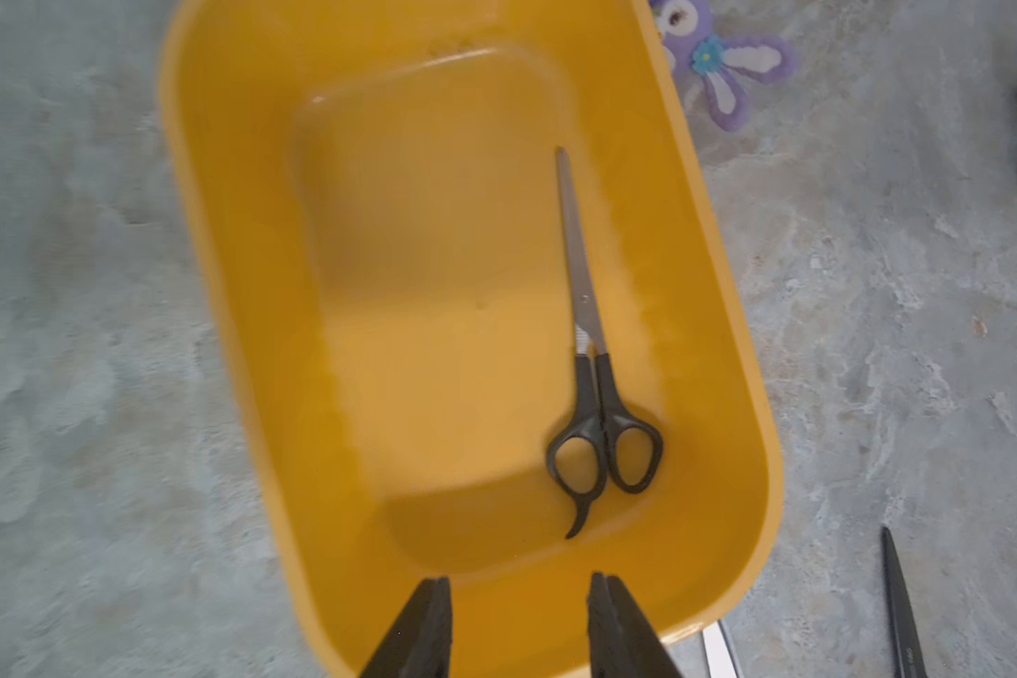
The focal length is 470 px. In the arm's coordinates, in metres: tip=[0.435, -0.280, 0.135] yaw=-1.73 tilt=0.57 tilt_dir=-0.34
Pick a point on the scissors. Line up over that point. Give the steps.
Scissors: at (600, 420)
Where the gripper would land: (499, 472)
Error right in the picture ~ 0.043 m
Error up in the picture ~ 0.021 m
Picture right, in the arm's axes = (cos(yaw), sin(yaw)) = (cos(-1.73), sin(-1.73)) = (-0.159, -0.987)
Picture up, in the arm's axes = (-sin(yaw), cos(yaw)) = (0.987, -0.159)
Move = error right * picture right + error up * picture up = 0.043 * (-0.159, -0.987) + 0.021 * (0.987, -0.159) = (0.014, -0.046) m
Goal = tip + move = (0.435, -0.280) + (0.014, -0.046) = (0.449, -0.326) m
Length of the move = sqrt(0.014**2 + (-0.046)**2) = 0.048 m
Lined up to begin with (within 0.02 m)? 0.048 >= 0.02, so no
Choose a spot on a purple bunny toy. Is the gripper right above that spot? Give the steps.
Purple bunny toy: at (703, 54)
Where the gripper would land: (499, 472)
Error right in the picture ~ 0.096 m
Error up in the picture ~ 0.179 m
Picture right, in the arm's axes = (cos(yaw), sin(yaw)) = (cos(-1.73), sin(-1.73)) = (-0.159, -0.987)
Picture up, in the arm's axes = (-sin(yaw), cos(yaw)) = (0.987, -0.159)
Move = error right * picture right + error up * picture up = 0.096 * (-0.159, -0.987) + 0.179 * (0.987, -0.159) = (0.161, -0.123) m
Goal = tip + move = (0.435, -0.280) + (0.161, -0.123) = (0.596, -0.403) m
Length of the move = sqrt(0.161**2 + (-0.123)**2) = 0.203 m
Lined up (within 0.02 m)? 0.203 >= 0.02, so no
